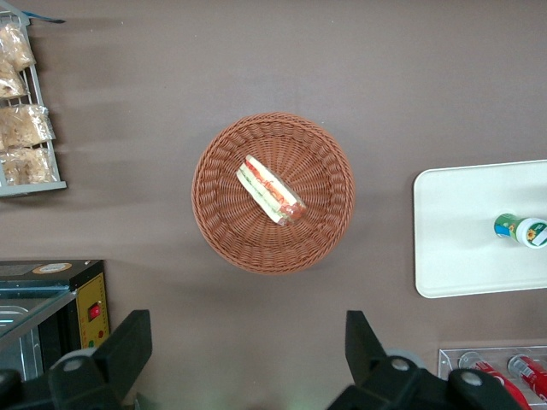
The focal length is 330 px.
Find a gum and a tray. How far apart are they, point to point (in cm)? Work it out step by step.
Gum: at (520, 230), depth ≈ 55.6 cm
Tray: at (454, 230), depth ≈ 63.4 cm
Gap across the image ≈ 7.1 cm
Depth gap = 63.4 - 55.6 = 7.8 cm
Straight-line distance = √(gap across the image² + depth gap²) = √(7.1² + 7.8²) = 10.5 cm
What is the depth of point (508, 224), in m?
0.589
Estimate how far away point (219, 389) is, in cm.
67.9
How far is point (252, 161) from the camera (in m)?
0.569
